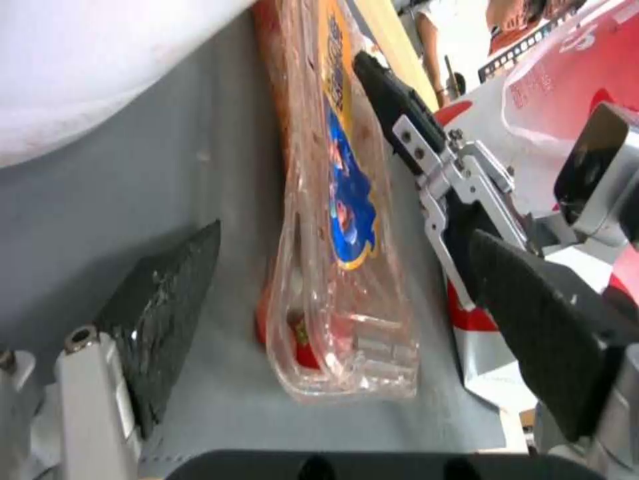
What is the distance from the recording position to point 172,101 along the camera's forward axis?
134mm

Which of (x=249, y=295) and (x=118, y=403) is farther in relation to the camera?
(x=249, y=295)

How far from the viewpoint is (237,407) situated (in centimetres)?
12.0

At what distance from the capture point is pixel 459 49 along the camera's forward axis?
1.939 m

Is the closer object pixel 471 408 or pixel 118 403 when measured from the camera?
pixel 118 403

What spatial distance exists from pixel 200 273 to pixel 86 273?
0.104 ft

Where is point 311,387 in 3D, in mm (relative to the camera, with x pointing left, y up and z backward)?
(3, -38, -114)

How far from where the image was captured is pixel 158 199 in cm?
11.7

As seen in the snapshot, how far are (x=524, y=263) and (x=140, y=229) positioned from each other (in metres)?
0.123

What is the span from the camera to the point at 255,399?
0.128m

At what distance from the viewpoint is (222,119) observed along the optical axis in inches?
6.09

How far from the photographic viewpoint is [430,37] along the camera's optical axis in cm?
183.9

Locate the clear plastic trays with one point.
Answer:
[337,220]

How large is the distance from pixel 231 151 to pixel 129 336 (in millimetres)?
95

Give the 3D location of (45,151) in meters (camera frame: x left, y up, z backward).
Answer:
(0.075, 0.019, -0.088)

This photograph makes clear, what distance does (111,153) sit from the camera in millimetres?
107

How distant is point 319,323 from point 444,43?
2.132 m
